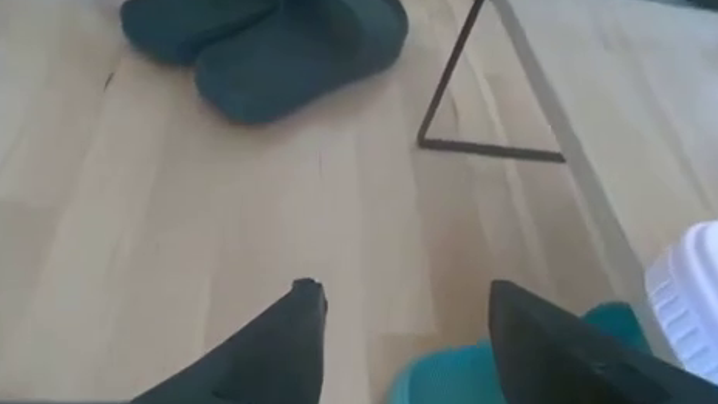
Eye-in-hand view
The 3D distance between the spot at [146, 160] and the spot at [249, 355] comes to 30 cm.
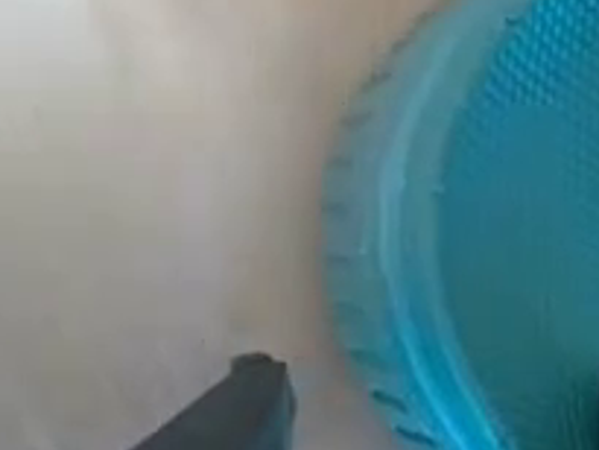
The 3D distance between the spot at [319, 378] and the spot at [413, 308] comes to 2 cm.
